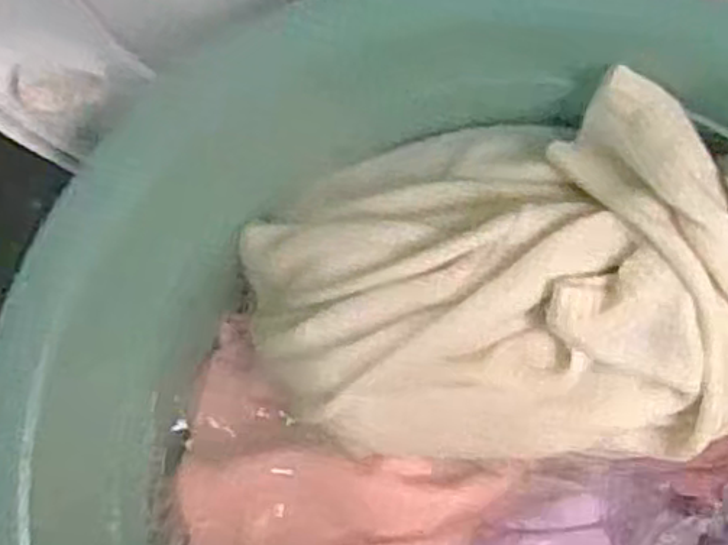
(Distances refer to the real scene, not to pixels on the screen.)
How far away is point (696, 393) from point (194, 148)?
0.276 meters

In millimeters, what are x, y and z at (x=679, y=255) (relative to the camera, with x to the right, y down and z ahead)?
(149, -8, 441)

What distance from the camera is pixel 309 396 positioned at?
0.514 metres

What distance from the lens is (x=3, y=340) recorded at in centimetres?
46.8

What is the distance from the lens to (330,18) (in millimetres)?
498

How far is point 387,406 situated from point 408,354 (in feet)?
0.113

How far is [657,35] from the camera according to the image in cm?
47.5

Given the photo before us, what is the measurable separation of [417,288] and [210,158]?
124 millimetres

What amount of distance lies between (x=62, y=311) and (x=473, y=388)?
0.643ft

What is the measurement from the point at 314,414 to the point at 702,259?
21.5cm

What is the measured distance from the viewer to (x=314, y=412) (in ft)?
1.686

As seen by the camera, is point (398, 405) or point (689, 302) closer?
point (689, 302)

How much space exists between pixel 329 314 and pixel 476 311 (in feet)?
0.251

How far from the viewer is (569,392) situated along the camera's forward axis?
0.478 meters

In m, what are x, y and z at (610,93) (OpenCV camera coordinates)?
(0.119, -0.087, 0.459)

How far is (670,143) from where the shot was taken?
1.461 feet

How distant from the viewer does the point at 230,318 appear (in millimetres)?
567

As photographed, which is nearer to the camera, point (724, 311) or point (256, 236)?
point (724, 311)

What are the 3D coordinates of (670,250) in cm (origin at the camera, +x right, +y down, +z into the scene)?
(14.5, -1.1, 44.2)

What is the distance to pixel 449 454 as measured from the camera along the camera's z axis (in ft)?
1.673

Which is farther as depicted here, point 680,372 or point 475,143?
point 475,143
